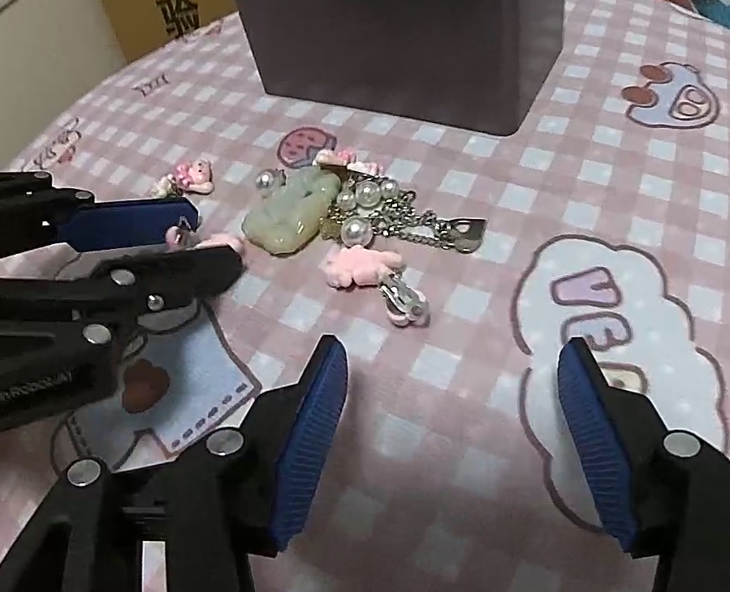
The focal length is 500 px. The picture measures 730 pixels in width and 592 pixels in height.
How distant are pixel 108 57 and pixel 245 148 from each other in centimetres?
95.9

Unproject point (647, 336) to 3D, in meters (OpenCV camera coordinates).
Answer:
(0.082, 0.014, 0.131)

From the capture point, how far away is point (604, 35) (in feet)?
0.742

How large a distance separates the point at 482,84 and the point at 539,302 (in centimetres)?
9.0

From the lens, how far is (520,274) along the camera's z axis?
0.153m

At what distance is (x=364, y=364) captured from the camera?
0.485 ft

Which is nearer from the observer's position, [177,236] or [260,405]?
[260,405]

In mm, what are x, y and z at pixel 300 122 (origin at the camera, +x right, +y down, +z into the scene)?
(-32, -81, 228)

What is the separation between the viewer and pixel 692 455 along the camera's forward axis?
6.7cm

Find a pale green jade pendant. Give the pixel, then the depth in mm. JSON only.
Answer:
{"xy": [288, 222], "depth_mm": 181}

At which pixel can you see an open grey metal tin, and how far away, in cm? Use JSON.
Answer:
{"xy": [412, 42], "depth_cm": 17.8}

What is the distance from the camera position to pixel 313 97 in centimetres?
23.4

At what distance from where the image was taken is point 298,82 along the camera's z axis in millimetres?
230

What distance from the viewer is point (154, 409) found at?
0.503 feet

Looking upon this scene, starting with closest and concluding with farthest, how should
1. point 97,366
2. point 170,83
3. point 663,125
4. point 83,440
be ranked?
1. point 97,366
2. point 83,440
3. point 663,125
4. point 170,83

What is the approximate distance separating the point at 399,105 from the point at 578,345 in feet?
0.462

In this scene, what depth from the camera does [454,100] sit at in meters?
0.191

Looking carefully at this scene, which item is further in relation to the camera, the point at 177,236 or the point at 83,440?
the point at 177,236

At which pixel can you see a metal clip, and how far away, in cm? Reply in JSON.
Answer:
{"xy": [403, 299], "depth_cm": 14.8}

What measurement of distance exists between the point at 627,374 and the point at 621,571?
0.184 ft
